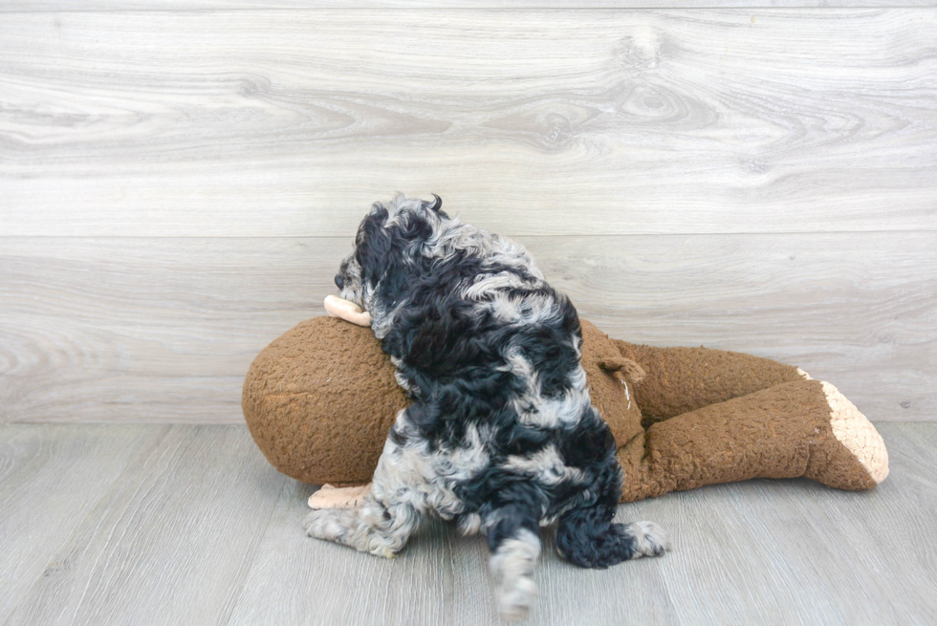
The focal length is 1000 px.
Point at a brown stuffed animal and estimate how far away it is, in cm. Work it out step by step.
Position in the image: (658, 440)
Opposite edges: (247, 397), (878, 435)
Span in pixels = sqrt((878 - 247)**2 + (435 - 397)**2) = 632 px
Physical span ~ 52.0 cm
Depth = focal length * physical span / span in pixels = 1000 * 52.0 / 632 = 82.3 cm
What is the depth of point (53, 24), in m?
0.90
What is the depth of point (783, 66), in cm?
89.2
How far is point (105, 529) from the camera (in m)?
0.80
